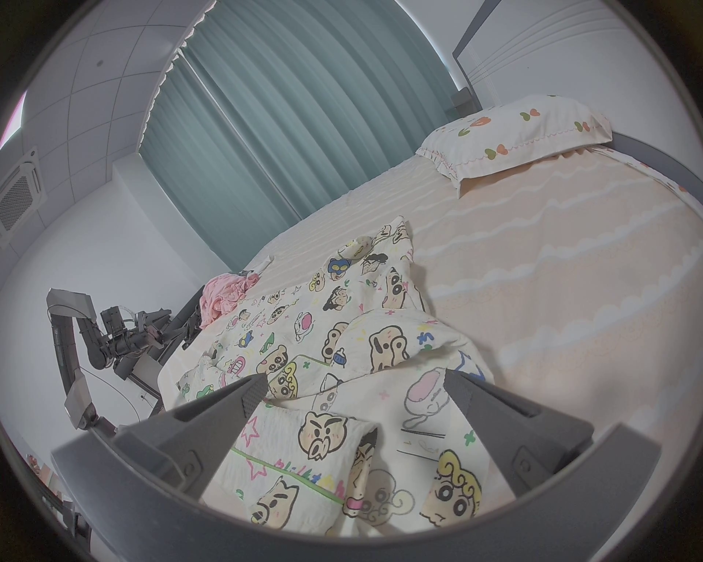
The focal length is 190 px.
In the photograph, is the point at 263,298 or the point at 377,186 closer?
the point at 263,298

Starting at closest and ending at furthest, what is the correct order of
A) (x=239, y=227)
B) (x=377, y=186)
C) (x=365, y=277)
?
(x=365, y=277)
(x=377, y=186)
(x=239, y=227)

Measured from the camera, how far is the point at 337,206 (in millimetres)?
976

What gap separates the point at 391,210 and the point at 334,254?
211 millimetres

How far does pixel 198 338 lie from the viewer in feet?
2.226

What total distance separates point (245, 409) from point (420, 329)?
11.3cm

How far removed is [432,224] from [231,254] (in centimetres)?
269.4

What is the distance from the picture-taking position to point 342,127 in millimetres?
1172

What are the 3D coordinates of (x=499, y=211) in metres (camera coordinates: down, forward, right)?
(-0.094, 0.208, 0.204)

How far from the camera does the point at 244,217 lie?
1867 millimetres

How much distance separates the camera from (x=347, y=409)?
0.441 ft

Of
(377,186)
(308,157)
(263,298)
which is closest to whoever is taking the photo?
(263,298)

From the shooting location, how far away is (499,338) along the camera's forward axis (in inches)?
4.42

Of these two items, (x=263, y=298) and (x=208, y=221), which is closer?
(x=263, y=298)

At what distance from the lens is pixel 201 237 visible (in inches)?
87.08

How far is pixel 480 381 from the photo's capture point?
0.213ft

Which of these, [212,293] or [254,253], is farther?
[254,253]

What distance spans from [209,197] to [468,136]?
248.4 centimetres

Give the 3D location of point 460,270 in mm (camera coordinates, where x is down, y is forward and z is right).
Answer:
(-11, 182, 116)

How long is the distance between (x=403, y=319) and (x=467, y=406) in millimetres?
84

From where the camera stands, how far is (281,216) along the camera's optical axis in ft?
5.804

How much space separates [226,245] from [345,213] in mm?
2215

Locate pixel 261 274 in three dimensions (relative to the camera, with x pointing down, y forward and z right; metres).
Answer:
(-0.029, 0.792, -0.394)
